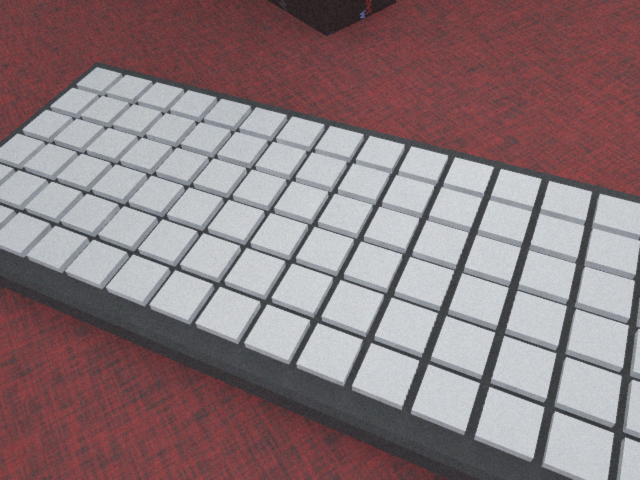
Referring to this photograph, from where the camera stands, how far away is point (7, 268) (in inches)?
8.37

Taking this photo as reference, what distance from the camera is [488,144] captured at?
0.866ft

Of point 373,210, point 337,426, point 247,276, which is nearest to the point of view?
point 337,426

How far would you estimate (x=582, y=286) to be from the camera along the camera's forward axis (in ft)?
0.62

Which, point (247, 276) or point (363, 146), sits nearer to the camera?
point (247, 276)

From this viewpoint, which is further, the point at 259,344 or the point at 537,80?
the point at 537,80

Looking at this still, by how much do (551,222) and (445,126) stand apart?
0.09 metres

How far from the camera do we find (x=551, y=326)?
0.595 feet

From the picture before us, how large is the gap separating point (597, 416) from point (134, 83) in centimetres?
24.6

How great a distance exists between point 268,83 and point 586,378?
214 millimetres

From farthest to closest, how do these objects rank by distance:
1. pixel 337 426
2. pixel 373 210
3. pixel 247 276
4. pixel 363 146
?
pixel 363 146 → pixel 373 210 → pixel 247 276 → pixel 337 426

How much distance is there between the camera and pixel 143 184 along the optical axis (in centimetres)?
23.8

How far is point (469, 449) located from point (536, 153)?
0.493 feet

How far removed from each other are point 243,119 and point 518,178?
0.409 feet

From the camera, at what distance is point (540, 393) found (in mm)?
167

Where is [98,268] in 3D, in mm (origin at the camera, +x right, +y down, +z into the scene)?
(-81, 10, 206)

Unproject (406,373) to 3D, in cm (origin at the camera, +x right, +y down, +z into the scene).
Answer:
(2.7, 4.1, 17.3)

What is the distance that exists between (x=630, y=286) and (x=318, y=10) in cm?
22.5

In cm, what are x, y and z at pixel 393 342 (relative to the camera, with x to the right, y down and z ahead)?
(2.4, 3.3, 18.1)

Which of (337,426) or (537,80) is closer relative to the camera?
(337,426)

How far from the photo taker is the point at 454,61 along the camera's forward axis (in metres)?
0.31

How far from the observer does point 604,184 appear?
24.3 cm

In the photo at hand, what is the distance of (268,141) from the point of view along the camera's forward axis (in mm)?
252
